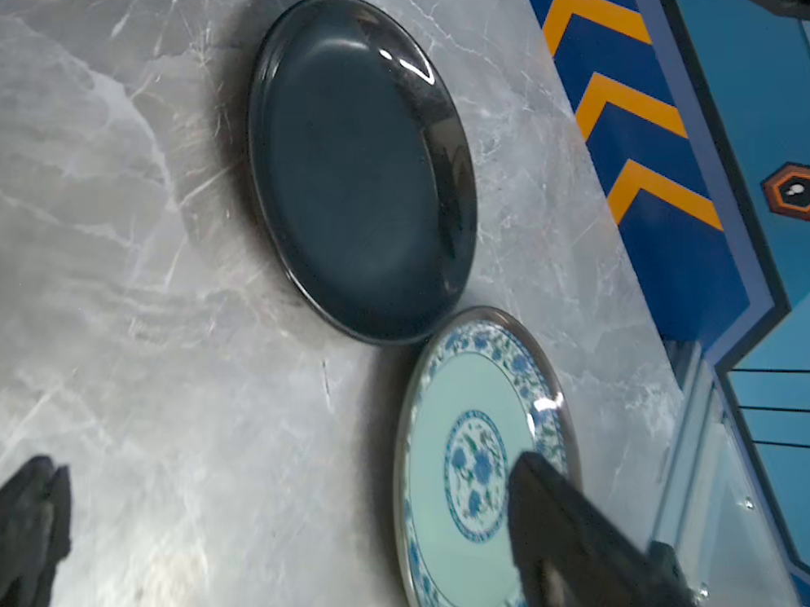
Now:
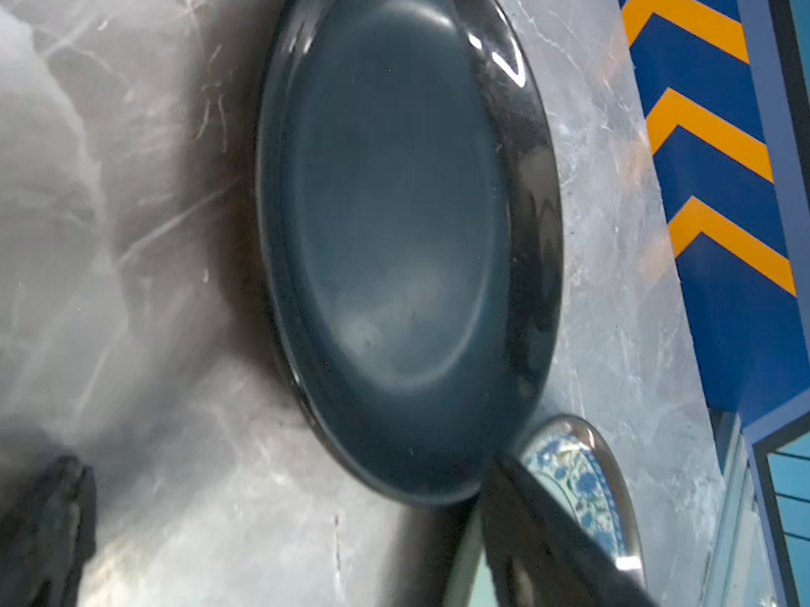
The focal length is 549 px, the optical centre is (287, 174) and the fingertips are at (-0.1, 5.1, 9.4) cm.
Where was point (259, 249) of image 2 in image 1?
[257, 197]
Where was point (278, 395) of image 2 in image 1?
[278, 284]
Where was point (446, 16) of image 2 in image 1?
[364, 45]
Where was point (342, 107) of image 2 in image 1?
[300, 109]
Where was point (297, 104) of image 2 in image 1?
[270, 110]
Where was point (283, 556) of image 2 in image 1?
[291, 377]
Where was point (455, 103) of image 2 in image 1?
[380, 98]
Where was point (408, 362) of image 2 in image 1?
[363, 263]
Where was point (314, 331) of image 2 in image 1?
[296, 244]
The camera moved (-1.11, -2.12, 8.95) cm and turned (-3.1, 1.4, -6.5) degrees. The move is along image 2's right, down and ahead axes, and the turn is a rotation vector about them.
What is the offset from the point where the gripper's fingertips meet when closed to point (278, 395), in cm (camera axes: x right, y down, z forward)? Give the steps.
Same point in image 1: (278, 284)
Lens distortion: small
With the camera's turn undone = (278, 284) rotated by (3.1, -1.4, 6.5) degrees = (254, 251)
Shift in y = 251 - 395 = -144 px
Pixels from centre = 251 - 174 = 77 px
Depth = (focal length * move down - pixels from centre * move ahead) / shift = (549 * (-2.12) - 77 * 8.95) / (-144) = (-1163.88 - 689.15) / (-144) = -1853.03 / (-144) = 12.9 cm
Right of the camera ≈ -0.2 cm
Down from the camera ≈ 4.8 cm
Offset = (right, down, depth) - fingertips = (-0.2, 4.8, 12.9) - (-0.1, 5.1, 9.4) = (-0.1, -0.3, 3.5) cm
Between the fingers? no
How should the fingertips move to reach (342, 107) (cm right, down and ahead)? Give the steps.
Same point in image 1: (300, 109)
Lens distortion: small
With the camera's turn undone = (300, 109) rotated by (3.1, -1.4, 6.5) degrees = (296, 80)
Shift in x = 296 - 342 = -46 px
Pixels from centre = 296 - 287 = 9 px
Depth = (focal length * move right - pixels from centre * move ahead) / shift = (549 * (-1.11) - 9 * 8.95) / (-46) = (-609.39 - 80.55) / (-46) = -689.94 / (-46) = 15.0 cm
Right of the camera = (x - centre x) * depth / focal length = (342 - 287) * 15.0 / 549 = 1.5 cm
Down from the camera = (y - centre y) * depth / focal length = (107 - 174) * 15.0 / 549 = -1.8 cm
Offset = (right, down, depth) - fingertips = (1.5, -1.8, 15.0) - (-0.1, 5.1, 9.4) = (1.6, -6.9, 5.6) cm
Between the fingers? no
